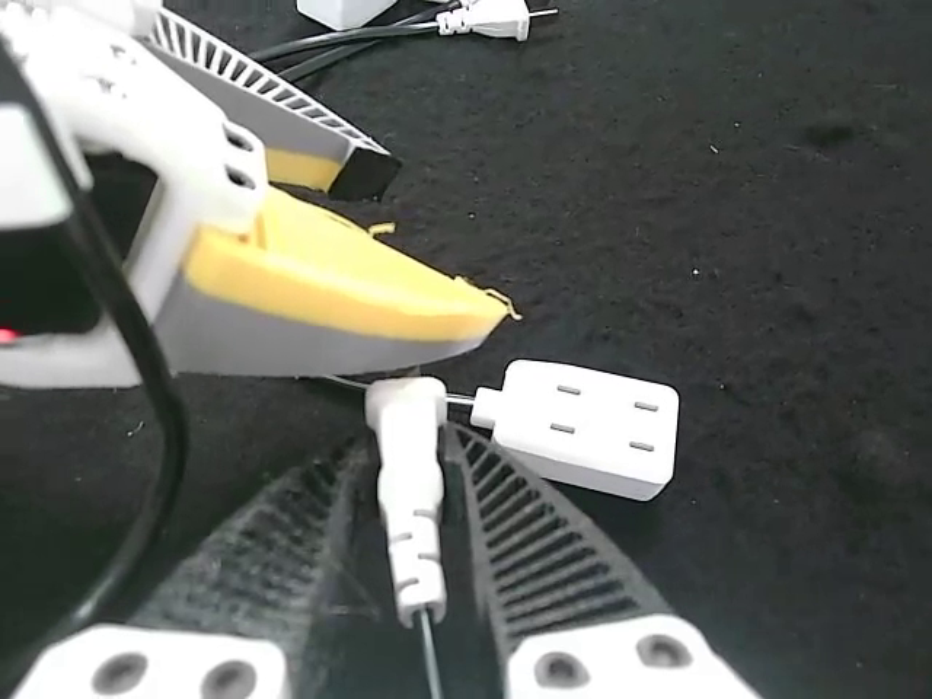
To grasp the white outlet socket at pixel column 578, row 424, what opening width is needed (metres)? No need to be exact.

0.03 m

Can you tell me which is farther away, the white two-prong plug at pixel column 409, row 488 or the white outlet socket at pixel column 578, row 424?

the white outlet socket

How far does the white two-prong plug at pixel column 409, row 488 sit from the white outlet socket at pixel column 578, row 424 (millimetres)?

81 mm

